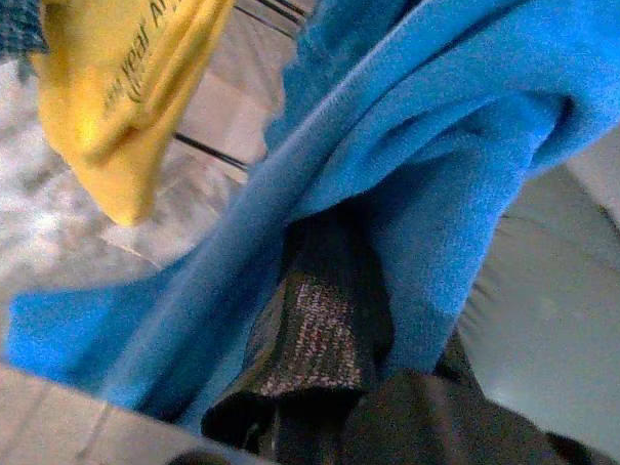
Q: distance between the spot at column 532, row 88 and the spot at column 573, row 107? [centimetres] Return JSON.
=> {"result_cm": 1.0}
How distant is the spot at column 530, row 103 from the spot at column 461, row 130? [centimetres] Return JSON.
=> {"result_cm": 1.2}
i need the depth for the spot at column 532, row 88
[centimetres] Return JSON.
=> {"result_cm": 6.3}
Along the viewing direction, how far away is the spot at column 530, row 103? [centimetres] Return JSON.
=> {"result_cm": 6.7}
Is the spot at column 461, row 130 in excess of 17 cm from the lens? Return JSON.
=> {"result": false}
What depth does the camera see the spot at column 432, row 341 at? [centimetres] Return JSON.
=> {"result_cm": 6.0}
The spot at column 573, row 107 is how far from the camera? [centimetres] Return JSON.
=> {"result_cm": 6.8}
